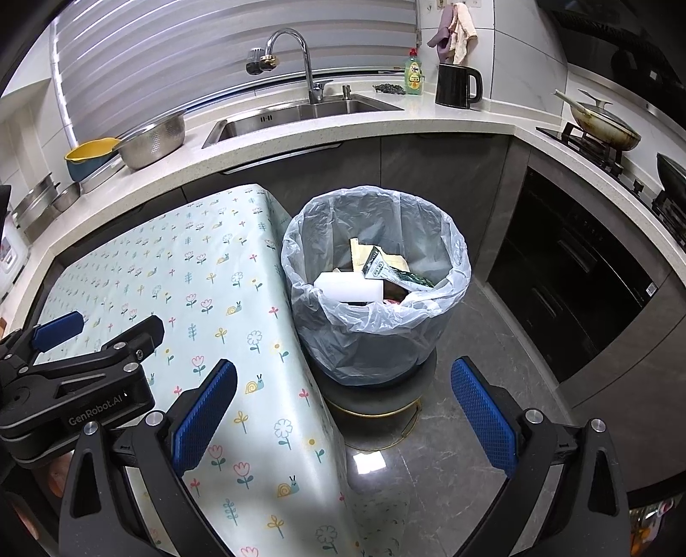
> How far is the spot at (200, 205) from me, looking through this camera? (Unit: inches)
18 inches
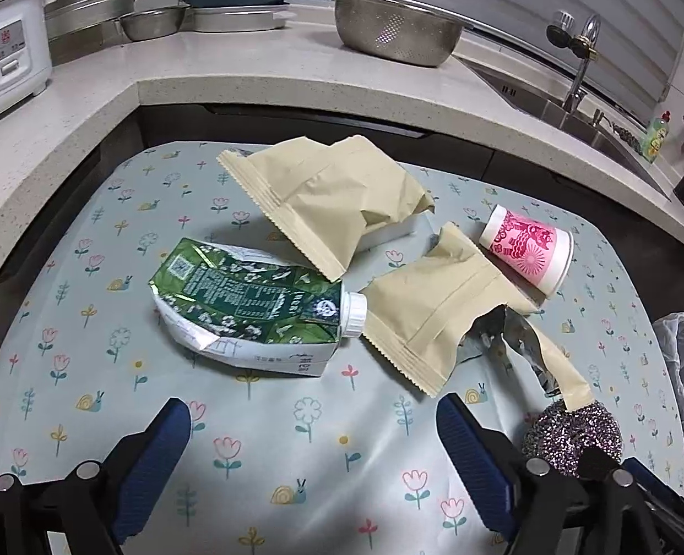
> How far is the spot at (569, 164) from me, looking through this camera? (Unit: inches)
16 inches
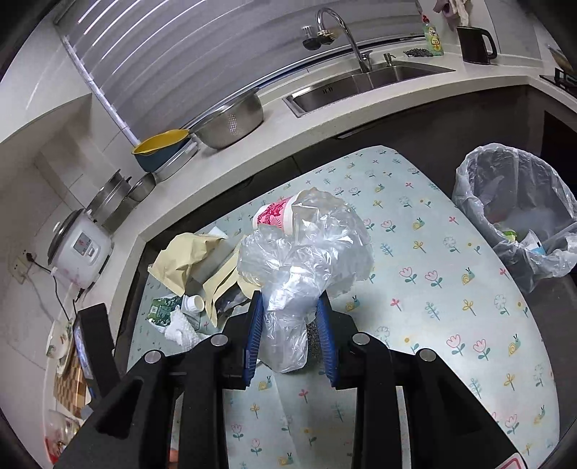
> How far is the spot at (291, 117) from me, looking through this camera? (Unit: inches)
22 inches
